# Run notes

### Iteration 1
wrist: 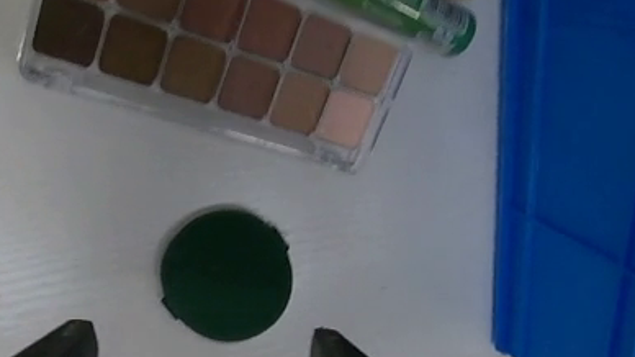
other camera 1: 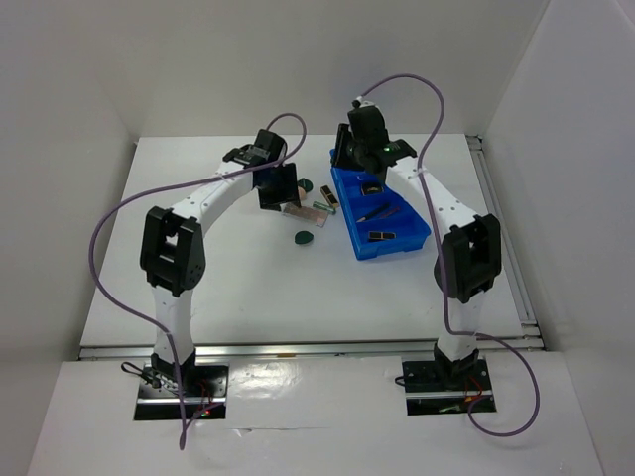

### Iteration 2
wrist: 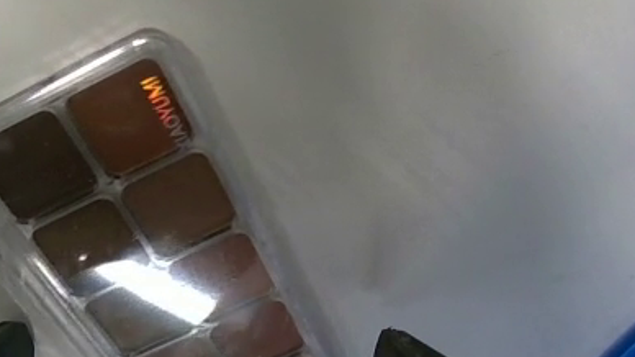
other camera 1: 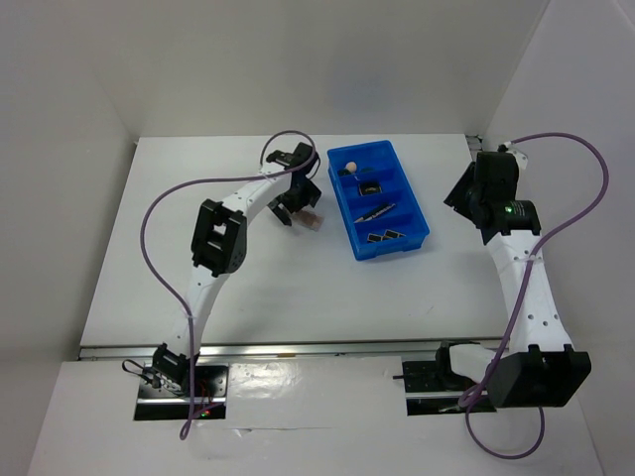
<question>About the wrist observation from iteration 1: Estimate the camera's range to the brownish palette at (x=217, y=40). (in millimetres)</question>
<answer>About 213 mm</answer>
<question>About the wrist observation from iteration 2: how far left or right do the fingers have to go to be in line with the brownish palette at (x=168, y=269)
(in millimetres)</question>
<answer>6 mm left</answer>
